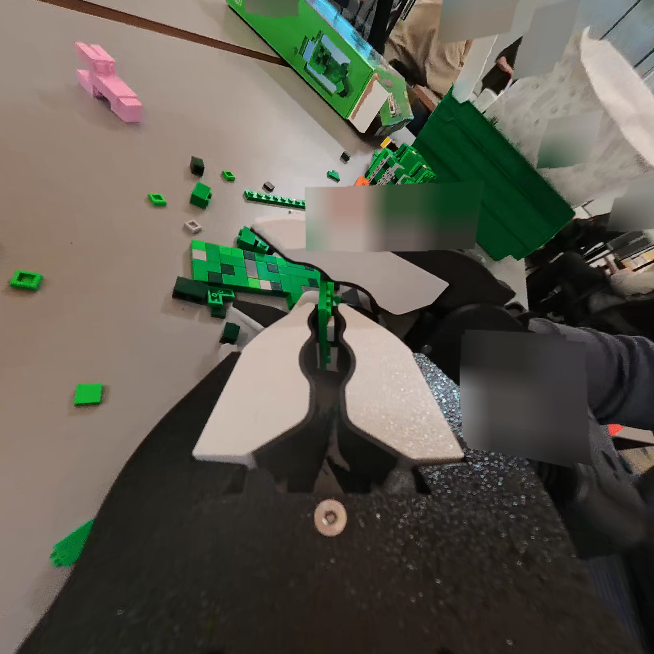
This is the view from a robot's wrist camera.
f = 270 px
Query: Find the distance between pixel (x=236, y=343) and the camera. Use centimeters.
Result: about 15.9 cm
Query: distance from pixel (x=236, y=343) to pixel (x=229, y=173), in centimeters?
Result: about 15.7 cm
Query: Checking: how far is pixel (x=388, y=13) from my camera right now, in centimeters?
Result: about 158.9 cm
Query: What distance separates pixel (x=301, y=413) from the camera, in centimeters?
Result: about 7.4 cm
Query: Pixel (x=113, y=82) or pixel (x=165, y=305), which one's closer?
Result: pixel (x=165, y=305)
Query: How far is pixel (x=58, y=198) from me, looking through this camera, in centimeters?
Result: about 14.6 cm
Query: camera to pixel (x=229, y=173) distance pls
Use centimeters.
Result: about 22.9 cm
